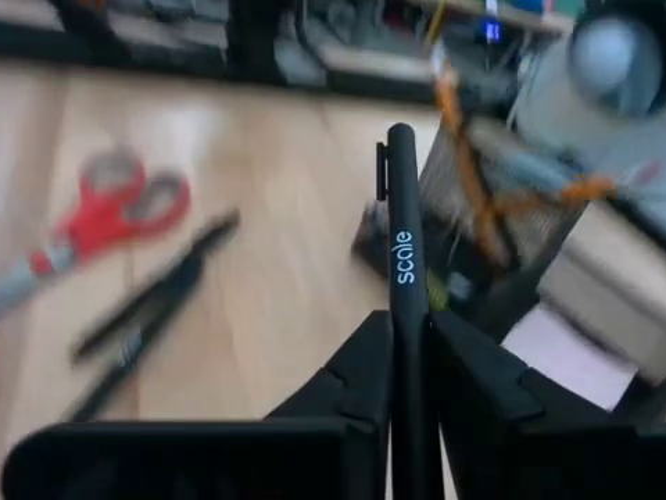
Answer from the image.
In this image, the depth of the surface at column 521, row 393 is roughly 6.3 centimeters.
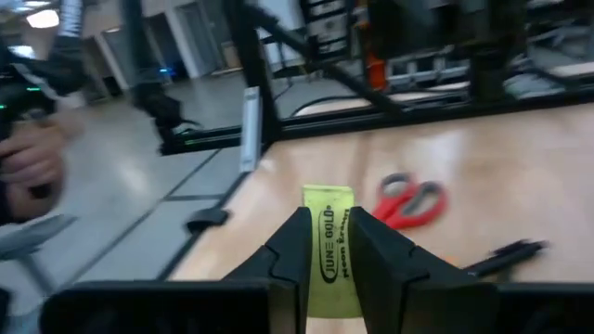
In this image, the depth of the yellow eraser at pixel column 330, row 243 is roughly 10.1 centimeters.
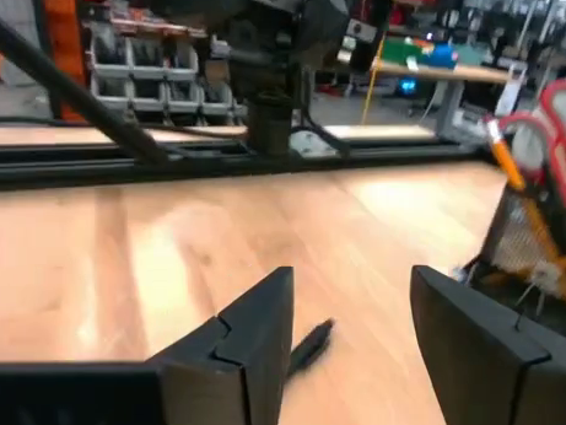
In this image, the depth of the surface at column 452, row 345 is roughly 7.8 centimeters.
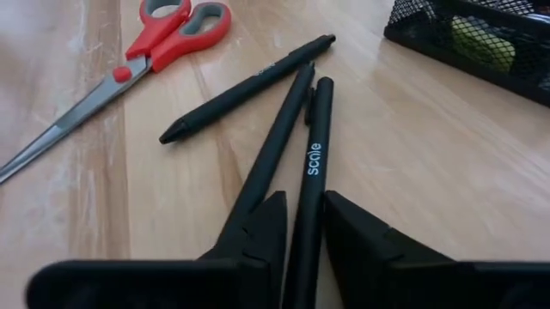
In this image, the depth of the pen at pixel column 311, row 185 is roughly 10.0 centimeters.
